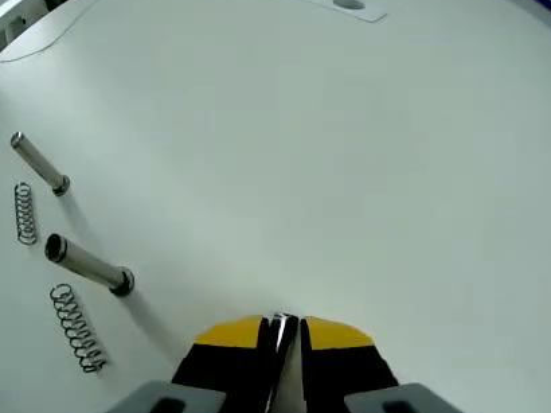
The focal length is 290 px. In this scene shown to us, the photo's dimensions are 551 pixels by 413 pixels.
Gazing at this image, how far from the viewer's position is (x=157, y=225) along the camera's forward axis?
0.151 metres

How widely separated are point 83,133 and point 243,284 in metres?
0.179

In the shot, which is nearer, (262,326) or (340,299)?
(262,326)

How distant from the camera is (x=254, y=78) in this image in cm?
20.4

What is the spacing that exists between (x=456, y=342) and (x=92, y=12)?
623mm

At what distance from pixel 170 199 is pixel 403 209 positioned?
0.135 m

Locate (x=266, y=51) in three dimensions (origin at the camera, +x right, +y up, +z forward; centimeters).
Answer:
(-0.9, 13.5, 22.2)

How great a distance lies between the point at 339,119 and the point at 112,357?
0.202 m

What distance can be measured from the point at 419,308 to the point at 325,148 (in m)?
0.109

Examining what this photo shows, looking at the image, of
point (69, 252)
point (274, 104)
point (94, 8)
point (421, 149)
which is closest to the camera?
point (69, 252)

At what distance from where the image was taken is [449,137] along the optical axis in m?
0.173

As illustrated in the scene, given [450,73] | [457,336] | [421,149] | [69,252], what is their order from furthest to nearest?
1. [450,73]
2. [421,149]
3. [457,336]
4. [69,252]

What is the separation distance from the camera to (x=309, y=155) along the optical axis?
16.9 centimetres

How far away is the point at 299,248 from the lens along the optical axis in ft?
0.469

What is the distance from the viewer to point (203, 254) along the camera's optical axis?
143mm

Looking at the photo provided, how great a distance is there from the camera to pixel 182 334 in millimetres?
124

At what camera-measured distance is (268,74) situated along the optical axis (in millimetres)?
206

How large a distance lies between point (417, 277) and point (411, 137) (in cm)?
9.6

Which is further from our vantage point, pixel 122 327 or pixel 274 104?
pixel 274 104

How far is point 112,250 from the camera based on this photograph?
14.4 cm

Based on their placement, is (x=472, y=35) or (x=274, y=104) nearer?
(x=274, y=104)

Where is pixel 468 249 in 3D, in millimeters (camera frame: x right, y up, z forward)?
(112, -28, 136)

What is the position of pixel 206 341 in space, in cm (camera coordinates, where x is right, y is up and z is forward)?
(-2.4, -4.7, 8.9)
